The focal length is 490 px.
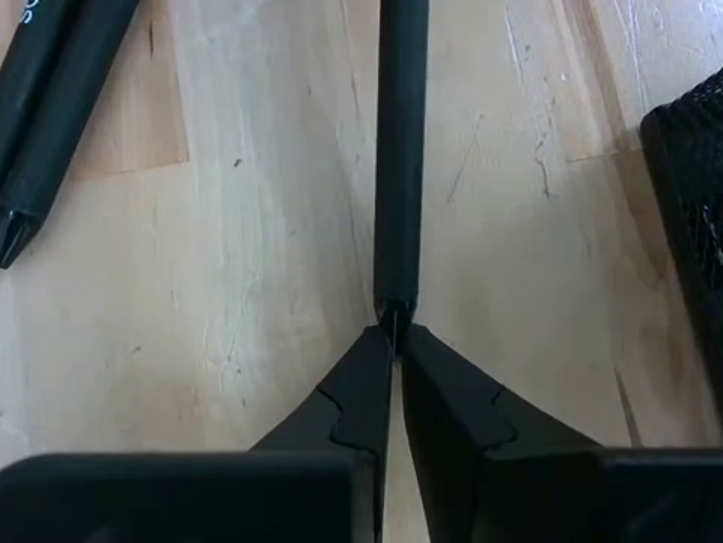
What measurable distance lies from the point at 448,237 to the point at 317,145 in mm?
38

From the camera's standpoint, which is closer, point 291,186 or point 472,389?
point 472,389

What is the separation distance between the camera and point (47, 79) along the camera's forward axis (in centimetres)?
11.1

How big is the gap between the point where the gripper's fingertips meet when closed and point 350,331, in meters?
0.01

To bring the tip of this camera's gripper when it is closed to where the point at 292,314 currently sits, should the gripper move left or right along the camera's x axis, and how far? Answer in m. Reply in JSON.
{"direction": "left", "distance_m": 0.025}

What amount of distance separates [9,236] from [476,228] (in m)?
0.10

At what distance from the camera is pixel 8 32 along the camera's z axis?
117mm

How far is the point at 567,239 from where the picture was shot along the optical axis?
114 millimetres

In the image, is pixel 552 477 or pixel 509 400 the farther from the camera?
pixel 509 400

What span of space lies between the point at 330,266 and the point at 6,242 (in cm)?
7.1

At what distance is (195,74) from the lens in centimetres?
11.7

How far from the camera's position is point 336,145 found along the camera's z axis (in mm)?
116

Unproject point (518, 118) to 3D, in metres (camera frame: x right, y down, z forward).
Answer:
(0.038, -0.037, 0.117)

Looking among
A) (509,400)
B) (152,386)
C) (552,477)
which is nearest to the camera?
(552,477)

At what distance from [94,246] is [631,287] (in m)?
0.12

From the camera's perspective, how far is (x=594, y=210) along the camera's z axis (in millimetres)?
115

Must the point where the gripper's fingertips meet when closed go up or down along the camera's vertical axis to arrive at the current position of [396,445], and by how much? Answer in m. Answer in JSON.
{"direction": "down", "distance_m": 0.021}

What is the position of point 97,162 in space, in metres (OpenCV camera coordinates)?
(-0.063, -0.026, 0.115)

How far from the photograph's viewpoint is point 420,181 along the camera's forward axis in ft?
0.36

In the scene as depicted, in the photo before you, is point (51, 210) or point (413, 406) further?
point (51, 210)

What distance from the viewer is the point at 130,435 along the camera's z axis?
4.26 inches

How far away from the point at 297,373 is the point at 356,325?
1.7 centimetres

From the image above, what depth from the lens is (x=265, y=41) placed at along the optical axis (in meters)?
0.12

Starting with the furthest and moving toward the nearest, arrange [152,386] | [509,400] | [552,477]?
[152,386] → [509,400] → [552,477]

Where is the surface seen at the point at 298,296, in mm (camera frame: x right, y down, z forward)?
(-14, 6, 112)

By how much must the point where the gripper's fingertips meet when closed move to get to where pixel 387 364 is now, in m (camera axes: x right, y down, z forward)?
(-0.005, -0.002, -0.025)

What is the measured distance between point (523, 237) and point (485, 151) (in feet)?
0.07
